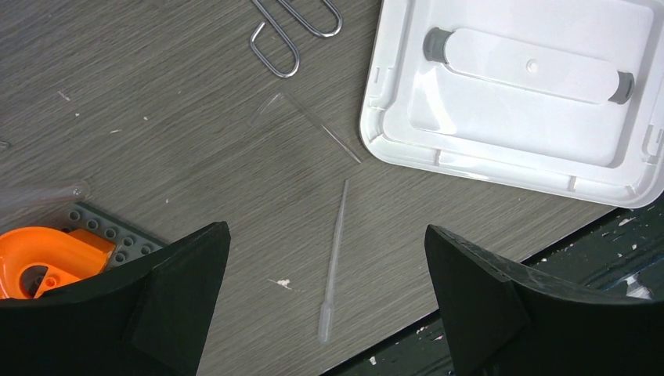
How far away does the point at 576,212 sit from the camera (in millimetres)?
329

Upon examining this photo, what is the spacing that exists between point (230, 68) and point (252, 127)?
5.2cm

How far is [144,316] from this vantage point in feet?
0.269

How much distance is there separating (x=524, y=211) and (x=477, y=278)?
26.9cm

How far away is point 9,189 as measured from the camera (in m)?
0.284

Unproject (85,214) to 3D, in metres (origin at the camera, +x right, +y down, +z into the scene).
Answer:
(-0.210, 0.022, 0.285)

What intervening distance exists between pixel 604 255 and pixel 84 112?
50.4 centimetres

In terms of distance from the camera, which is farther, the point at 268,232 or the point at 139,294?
the point at 268,232

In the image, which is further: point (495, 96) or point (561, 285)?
point (495, 96)

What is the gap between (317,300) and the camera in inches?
12.57

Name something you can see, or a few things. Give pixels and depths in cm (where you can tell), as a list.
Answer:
- thin glass rod (317, 129)
- white lid (517, 102): 30.8 cm
- grey studded plate (98, 224): 28.5 cm
- clear pipette (333, 258)

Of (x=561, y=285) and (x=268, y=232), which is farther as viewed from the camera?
(x=268, y=232)

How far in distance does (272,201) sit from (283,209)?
1.2cm

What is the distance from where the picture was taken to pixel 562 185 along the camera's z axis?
0.318 meters

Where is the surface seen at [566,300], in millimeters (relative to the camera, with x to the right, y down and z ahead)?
(44, 21, 63)

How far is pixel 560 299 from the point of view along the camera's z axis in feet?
0.212

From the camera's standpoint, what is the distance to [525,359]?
7.3cm

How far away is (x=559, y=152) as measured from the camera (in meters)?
0.317
